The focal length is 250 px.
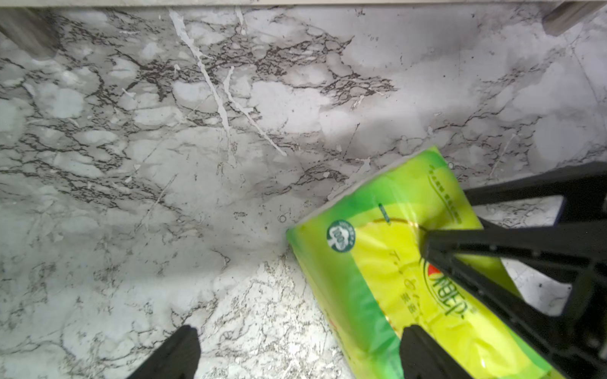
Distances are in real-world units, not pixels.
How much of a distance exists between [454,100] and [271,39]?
6.47 inches

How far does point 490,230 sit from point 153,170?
196mm

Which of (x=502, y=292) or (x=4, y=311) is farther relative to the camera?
(x=4, y=311)

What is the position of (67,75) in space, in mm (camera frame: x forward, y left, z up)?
(169, 162, 73)

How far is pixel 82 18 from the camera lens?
17.6 centimetres

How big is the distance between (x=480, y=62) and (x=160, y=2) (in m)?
0.261

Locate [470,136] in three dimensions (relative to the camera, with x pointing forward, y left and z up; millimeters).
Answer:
(227, -144, 43)

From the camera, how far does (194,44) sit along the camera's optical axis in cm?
19.0

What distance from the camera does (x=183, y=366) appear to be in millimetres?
81

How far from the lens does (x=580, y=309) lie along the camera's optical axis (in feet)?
0.315

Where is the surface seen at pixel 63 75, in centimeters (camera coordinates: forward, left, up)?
(16.8, 16.4, 7.3)

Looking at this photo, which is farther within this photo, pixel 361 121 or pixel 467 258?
pixel 361 121

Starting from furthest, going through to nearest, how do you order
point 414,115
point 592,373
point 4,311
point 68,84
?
point 414,115
point 68,84
point 4,311
point 592,373

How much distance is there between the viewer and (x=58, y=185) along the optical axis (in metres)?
0.158

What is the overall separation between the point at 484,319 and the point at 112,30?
0.946ft

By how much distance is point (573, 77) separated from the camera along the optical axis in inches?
10.24

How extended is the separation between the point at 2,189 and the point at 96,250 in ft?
0.218

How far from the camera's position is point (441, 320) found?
130 millimetres

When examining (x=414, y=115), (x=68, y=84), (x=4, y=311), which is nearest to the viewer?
(x=4, y=311)

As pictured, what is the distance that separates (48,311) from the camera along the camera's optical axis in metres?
0.148

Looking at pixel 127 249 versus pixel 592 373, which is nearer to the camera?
pixel 592 373

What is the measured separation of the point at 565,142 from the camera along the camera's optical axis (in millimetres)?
246

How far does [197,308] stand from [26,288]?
0.333 feet
